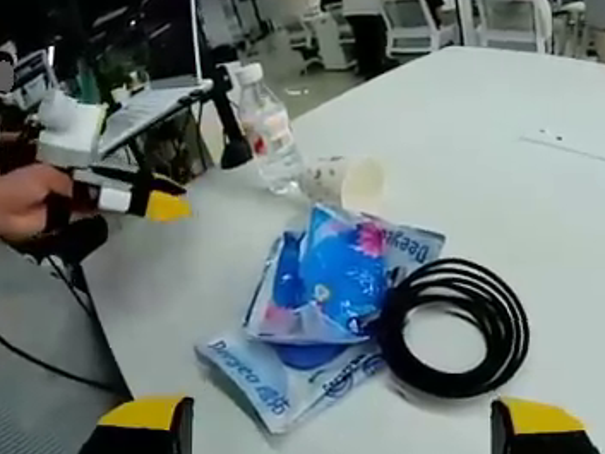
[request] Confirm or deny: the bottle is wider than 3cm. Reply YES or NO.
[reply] YES.
